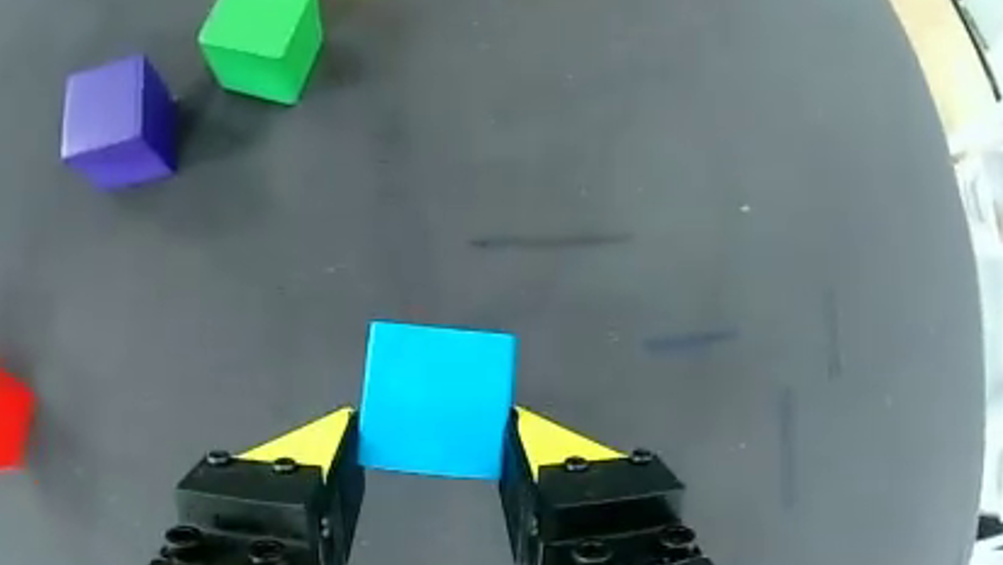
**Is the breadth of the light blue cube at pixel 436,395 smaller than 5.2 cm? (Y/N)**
Y.

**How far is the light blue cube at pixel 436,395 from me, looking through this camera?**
Depth: 10.0 cm.

